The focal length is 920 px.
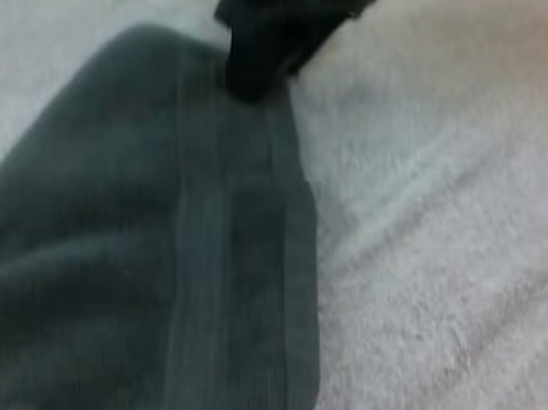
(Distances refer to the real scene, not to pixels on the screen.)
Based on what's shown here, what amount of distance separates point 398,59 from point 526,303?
16.9cm

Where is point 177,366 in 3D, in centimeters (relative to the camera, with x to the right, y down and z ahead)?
(-4.2, 7.1, 40.7)

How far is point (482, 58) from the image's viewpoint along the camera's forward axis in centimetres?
57.1

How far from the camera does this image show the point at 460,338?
0.452 m

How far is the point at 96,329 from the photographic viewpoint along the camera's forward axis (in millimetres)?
405

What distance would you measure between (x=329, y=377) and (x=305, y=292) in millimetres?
44

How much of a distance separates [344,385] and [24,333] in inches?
5.64

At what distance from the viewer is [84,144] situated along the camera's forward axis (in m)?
0.463

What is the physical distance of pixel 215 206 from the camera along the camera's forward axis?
460 millimetres

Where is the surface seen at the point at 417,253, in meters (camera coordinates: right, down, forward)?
(0.073, 0.025, 0.475)

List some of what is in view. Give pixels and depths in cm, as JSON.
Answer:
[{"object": "towel", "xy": [115, 295], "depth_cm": 41.7}]

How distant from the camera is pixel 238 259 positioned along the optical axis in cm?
44.6

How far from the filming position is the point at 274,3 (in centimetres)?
44.8

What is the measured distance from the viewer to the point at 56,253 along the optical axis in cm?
42.0

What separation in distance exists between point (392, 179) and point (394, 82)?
72mm
